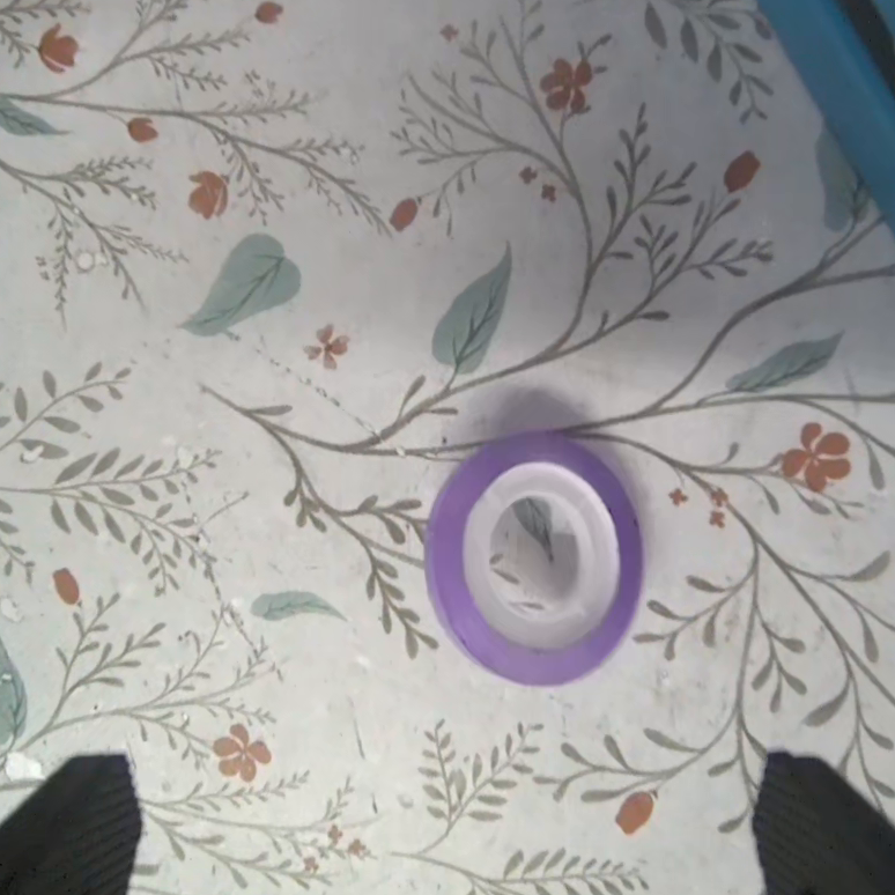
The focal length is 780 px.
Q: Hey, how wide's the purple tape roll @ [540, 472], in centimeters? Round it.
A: 5 cm
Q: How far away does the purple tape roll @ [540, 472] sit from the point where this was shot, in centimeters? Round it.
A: 20 cm
